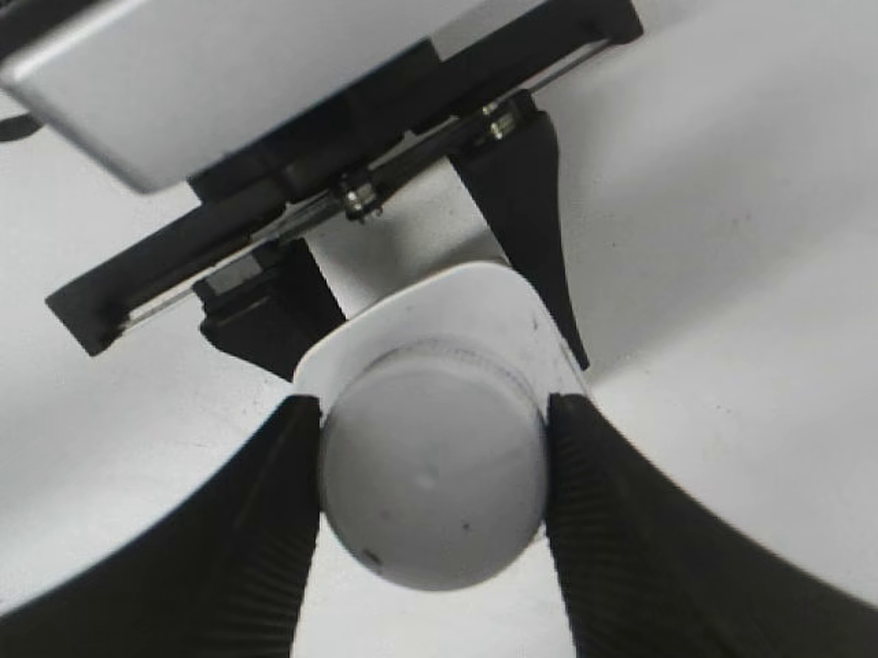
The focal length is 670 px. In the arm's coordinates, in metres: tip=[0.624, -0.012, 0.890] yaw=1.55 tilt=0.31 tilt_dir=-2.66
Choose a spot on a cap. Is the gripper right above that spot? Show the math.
Cap: at (431, 485)
Spot straight below the gripper: (435, 445)
Error right in the image ≈ 0.002 m
Error up in the image ≈ 0.001 m
Image right, in the arm's axes = (cos(yaw), sin(yaw)) = (cos(1.55), sin(1.55)) = (0.021, 1.000)
Image up, in the arm's axes = (-sin(yaw), cos(yaw)) = (-1.000, 0.021)
Move = error right × image right + error up × image up = 0.002 × (0.021, 1.000) + 0.001 × (-1.000, 0.021) = (-0.001, 0.002) m
New position = tip + move = (0.624, -0.012) + (-0.001, 0.002) = (0.623, -0.010) m
Length of the move = √((-0.001)² + 0.002²) = 0.002 m
Lined up (within 0.02 m)? 0.002 < 0.02, so yes
